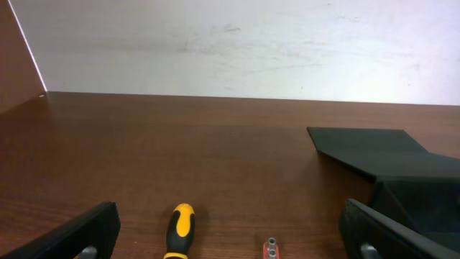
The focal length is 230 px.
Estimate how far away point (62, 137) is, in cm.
44.9
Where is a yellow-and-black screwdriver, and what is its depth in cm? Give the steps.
Location: (181, 226)
Endpoints: (167, 230), (193, 233)
Size in pixels = √((193 − 167)² + (233 − 230)²) = 26 px
Physical size ≈ 2.7 cm
Distance from the camera = focal length × physical size / size in pixels = 230 × 2.7 / 26 = 23.9 cm
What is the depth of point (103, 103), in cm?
58.5
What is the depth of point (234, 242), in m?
0.268
